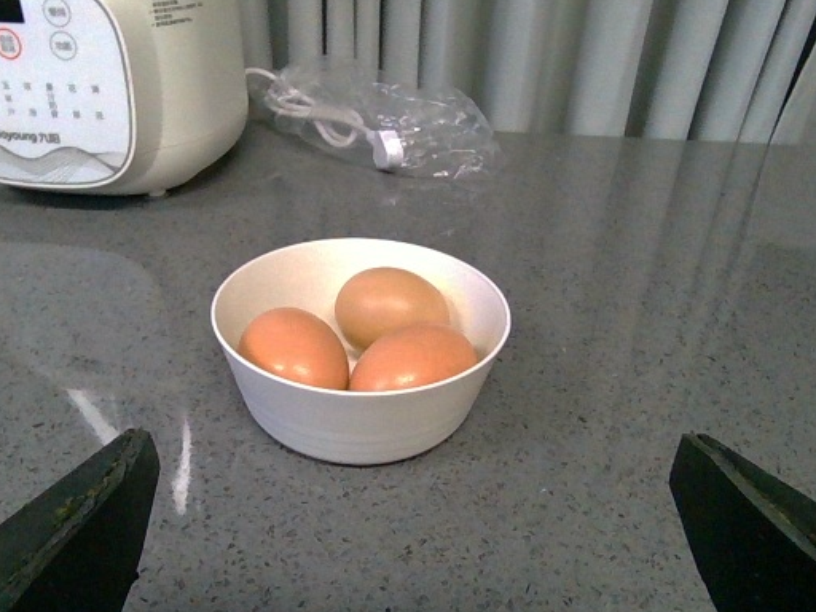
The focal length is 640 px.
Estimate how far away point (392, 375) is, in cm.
22.5
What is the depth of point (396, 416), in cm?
21.5
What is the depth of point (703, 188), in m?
0.516
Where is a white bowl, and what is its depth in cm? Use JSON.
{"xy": [335, 426], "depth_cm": 21.8}
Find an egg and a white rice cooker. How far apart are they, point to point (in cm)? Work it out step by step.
Egg: at (284, 340), depth ≈ 24.2 cm
White rice cooker: at (72, 40), depth ≈ 37.7 cm
Difference across the image ≈ 22.3 cm
Depth difference = 37.7 - 24.2 = 13.5 cm
Distance = sqrt(difference across the image^2 + depth difference^2) = sqrt(22.3^2 + 13.5^2) = 26.1 cm
